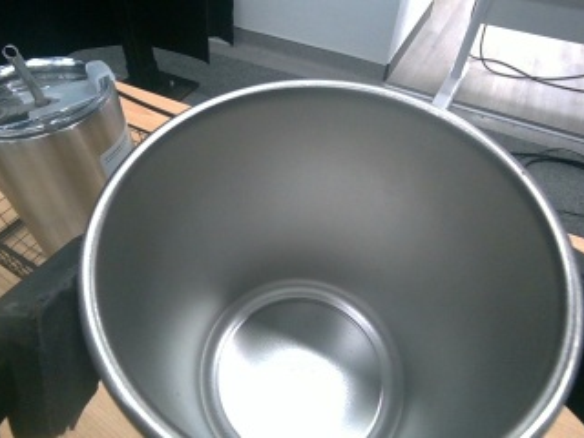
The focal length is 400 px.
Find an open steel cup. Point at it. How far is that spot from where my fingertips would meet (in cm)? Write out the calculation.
Where the fingertips would meet: at (306, 241), depth ~ 11.2 cm
Open steel cup: at (336, 265), depth ~ 11.1 cm
Ahead = object depth - fingertip depth = 11.1 - 11.2 = -0.1 cm
Right of the fingertips ~ 0.8 cm
Down from the fingertips ~ 0.7 cm
Total distance = sqrt(ahead**2 + right**2 + down**2) = sqrt((-0.1)**2 + 0.8**2 + 0.7**2) = 1.1 cm
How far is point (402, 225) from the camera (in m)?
0.10
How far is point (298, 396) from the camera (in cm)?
10.0
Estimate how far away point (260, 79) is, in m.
1.74
